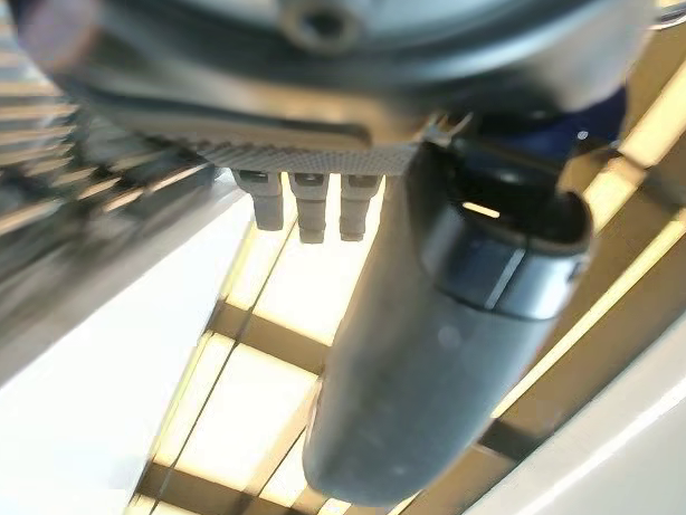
the point at <302, 223> z-depth (inches)	7
the point at <321, 413> z-depth (inches)	3
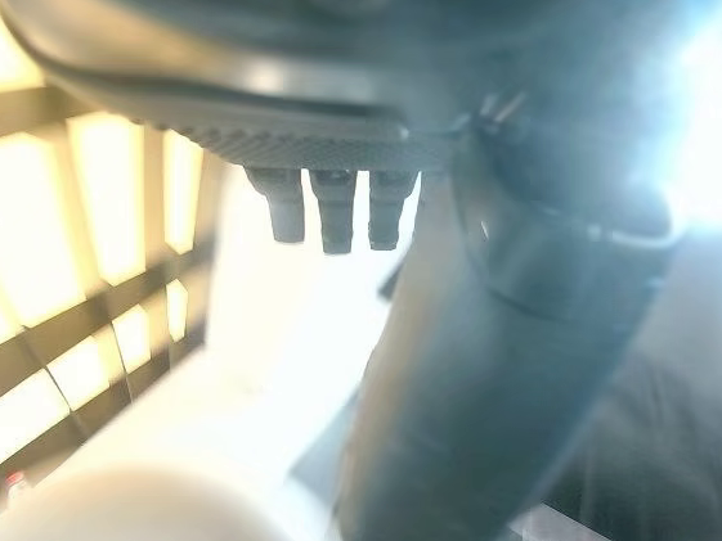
the point at <439, 428> z-depth (inches)	3
the point at <501, 517> z-depth (inches)	3
